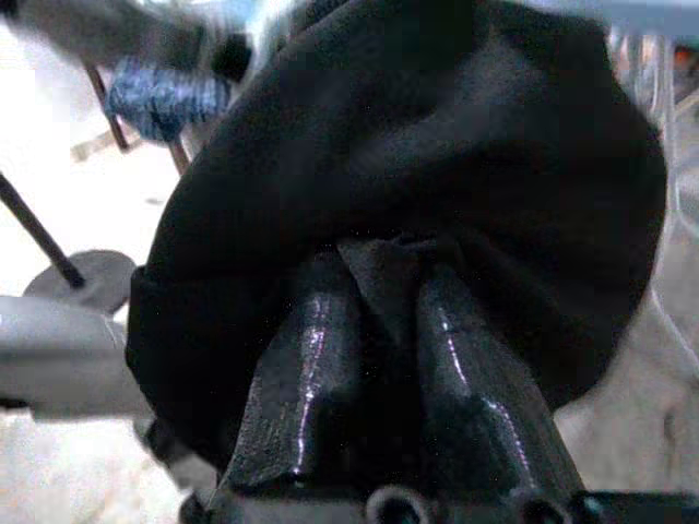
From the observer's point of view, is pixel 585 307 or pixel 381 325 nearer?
pixel 381 325

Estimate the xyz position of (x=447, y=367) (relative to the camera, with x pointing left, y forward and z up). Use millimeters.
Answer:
(-14, 62, -15)

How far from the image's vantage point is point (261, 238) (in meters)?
0.09

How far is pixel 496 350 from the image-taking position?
6.3cm

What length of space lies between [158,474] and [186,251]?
96.0cm

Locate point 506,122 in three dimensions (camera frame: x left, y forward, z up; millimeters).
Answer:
(-29, 83, 25)

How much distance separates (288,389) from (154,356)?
0.171ft

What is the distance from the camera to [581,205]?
0.10 meters

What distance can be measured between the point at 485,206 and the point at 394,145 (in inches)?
0.87

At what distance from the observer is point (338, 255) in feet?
0.28

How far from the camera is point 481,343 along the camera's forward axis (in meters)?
0.06

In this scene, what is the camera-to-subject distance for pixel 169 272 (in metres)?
0.09

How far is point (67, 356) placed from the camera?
320 millimetres

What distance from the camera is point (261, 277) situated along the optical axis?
9.1 cm

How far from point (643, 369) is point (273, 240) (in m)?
1.10

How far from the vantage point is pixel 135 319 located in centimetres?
9.7

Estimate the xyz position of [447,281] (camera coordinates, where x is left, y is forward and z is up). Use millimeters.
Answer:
(-17, 78, -4)

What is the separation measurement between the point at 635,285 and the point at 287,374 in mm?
89

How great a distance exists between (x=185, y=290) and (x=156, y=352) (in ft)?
0.06
